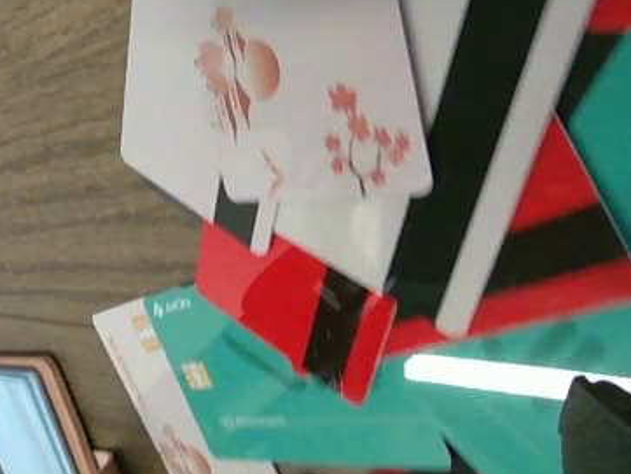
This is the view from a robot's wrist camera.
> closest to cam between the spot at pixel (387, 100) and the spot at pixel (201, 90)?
the spot at pixel (387, 100)
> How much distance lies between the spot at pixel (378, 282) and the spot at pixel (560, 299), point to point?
3.6 cm
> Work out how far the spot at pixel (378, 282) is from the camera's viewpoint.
14.4 cm
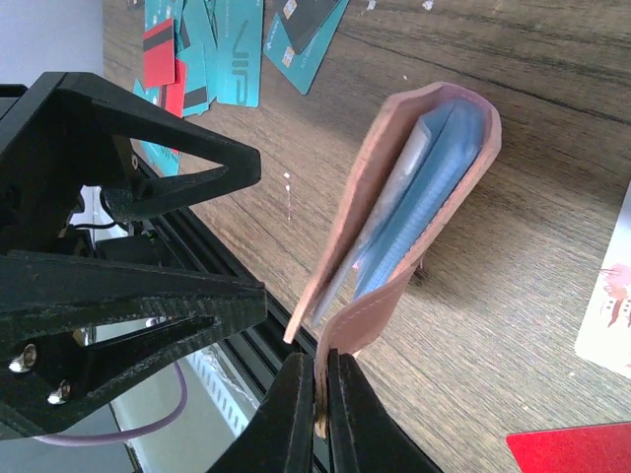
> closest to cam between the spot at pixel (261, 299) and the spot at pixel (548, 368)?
the spot at pixel (261, 299)
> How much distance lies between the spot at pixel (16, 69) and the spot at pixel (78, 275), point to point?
58.3 cm
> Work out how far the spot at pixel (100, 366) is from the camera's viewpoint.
12.1 cm
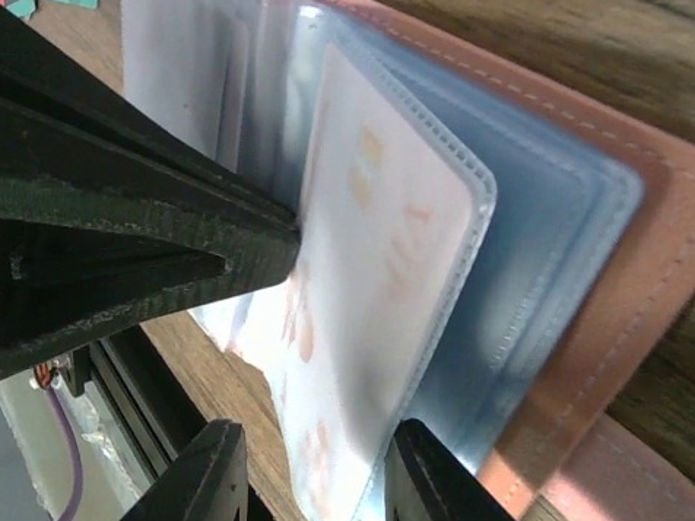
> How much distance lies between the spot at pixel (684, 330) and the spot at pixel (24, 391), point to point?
64.5 cm
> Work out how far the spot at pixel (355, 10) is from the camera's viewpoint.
10.1 cm
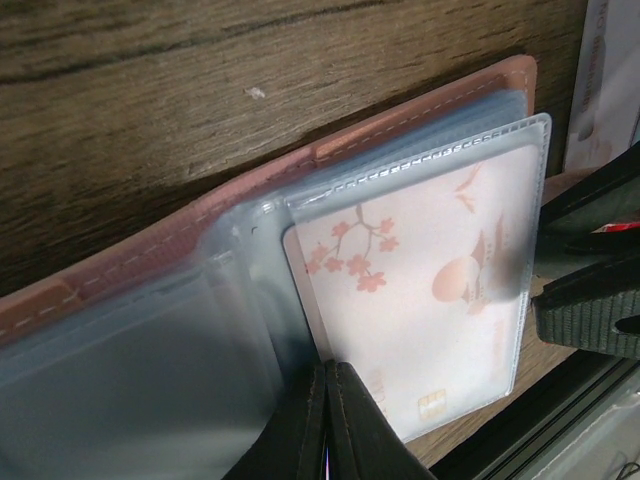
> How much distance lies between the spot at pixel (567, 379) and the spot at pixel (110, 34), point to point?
27.3 cm
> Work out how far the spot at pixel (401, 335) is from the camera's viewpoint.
9.3 cm
